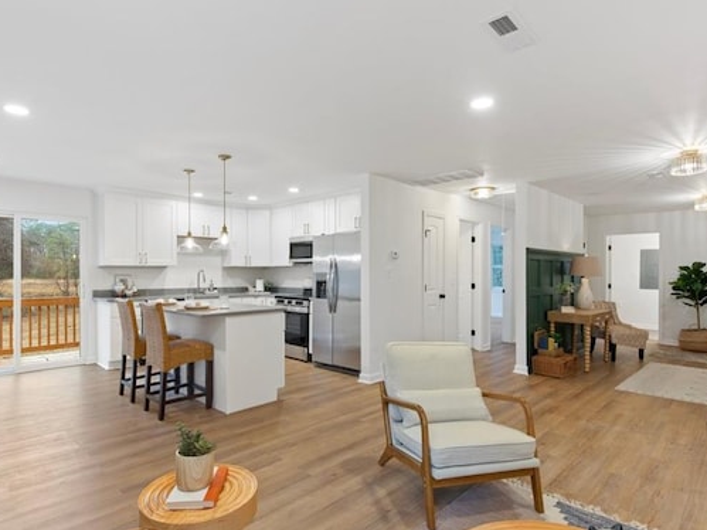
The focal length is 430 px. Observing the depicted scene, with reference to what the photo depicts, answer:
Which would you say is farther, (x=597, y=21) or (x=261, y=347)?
(x=261, y=347)

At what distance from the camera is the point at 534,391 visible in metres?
5.00

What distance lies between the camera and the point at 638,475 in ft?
9.86

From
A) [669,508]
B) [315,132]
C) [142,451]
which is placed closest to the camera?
[669,508]

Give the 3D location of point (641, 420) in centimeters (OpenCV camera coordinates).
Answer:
(262, 142, 413)

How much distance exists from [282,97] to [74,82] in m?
1.33

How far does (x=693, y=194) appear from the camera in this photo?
278 inches

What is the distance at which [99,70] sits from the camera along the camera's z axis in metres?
2.45

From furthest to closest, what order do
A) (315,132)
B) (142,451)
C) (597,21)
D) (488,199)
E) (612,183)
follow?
1. (488,199)
2. (612,183)
3. (315,132)
4. (142,451)
5. (597,21)

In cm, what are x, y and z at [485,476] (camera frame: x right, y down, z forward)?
(72, 117, 242)

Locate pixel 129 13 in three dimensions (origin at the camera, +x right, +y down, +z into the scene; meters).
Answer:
(-1.05, -1.18, 1.93)

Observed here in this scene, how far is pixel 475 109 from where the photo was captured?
10.8ft

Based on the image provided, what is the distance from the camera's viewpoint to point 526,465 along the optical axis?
248 centimetres

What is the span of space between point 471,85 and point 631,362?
585 centimetres

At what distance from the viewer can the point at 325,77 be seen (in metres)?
2.66

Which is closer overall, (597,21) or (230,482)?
(230,482)

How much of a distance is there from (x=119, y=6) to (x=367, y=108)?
5.79ft

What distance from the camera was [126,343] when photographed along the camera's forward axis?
14.3ft

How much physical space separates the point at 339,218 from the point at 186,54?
4206mm

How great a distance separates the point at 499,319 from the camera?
10.6 metres

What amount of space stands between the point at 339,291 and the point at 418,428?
3.32 meters

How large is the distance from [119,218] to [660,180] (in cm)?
737

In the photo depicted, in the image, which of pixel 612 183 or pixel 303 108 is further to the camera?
pixel 612 183
